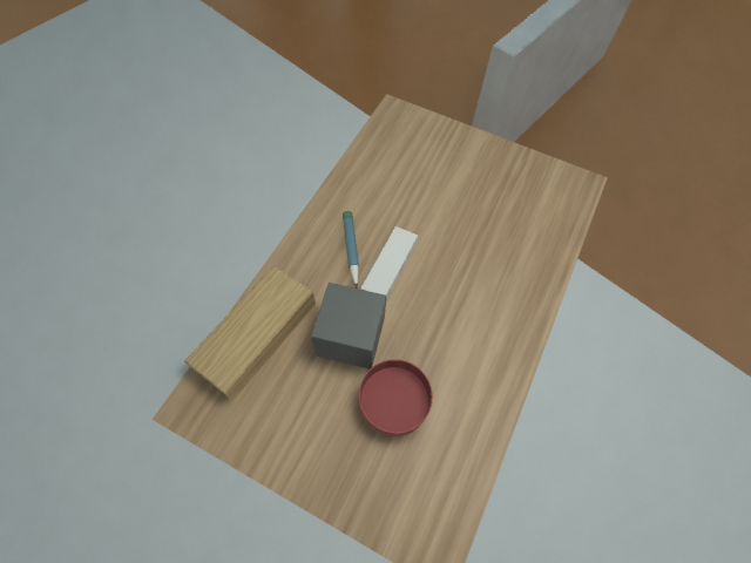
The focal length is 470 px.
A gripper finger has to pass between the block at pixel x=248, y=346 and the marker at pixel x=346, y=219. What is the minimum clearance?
4.4cm
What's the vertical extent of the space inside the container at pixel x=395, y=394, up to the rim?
2.0cm
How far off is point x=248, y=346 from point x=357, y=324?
10.4cm
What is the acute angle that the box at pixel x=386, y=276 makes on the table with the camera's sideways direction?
64 degrees
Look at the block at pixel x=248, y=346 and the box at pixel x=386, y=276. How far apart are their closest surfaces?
4.6cm
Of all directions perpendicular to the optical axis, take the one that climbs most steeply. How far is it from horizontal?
27 degrees
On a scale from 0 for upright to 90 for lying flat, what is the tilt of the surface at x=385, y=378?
90 degrees
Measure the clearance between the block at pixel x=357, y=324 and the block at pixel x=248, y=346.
1.7cm
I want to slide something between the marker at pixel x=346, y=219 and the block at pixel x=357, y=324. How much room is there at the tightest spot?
2.2cm
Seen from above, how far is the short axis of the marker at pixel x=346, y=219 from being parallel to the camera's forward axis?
83 degrees
